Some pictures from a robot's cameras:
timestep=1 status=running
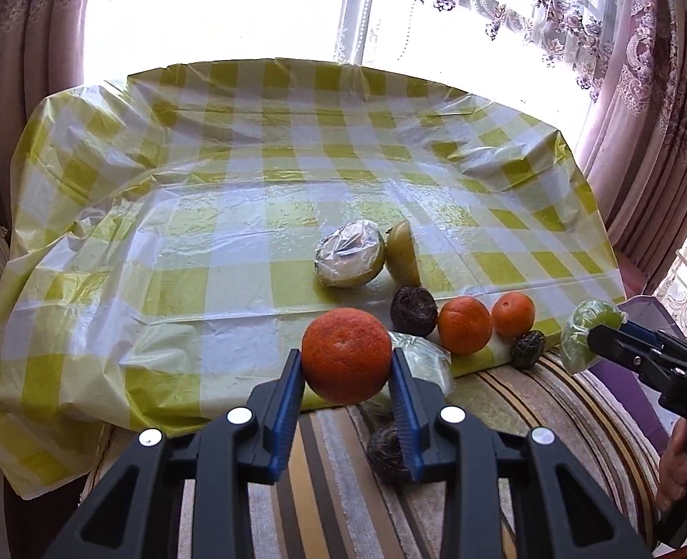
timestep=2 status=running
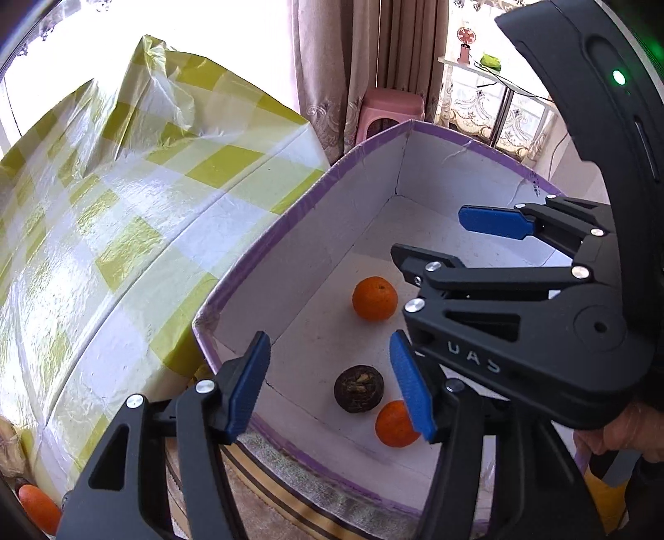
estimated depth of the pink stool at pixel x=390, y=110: 898 millimeters
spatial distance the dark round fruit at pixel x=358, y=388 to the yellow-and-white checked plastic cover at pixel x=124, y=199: 278 millimeters
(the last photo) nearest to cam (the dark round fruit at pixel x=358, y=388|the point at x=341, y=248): the dark round fruit at pixel x=358, y=388
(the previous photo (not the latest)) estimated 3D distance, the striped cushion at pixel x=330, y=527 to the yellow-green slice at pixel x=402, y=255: 197 millimeters
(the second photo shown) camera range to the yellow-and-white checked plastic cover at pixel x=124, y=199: 185 millimeters
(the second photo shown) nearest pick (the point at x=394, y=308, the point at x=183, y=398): the point at x=183, y=398
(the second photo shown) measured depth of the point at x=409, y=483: 149 millimeters
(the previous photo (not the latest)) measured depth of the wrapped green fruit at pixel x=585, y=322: 155 millimeters
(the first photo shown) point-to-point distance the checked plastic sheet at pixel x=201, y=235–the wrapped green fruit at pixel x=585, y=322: 350 millimeters
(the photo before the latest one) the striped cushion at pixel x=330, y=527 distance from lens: 109 millimeters
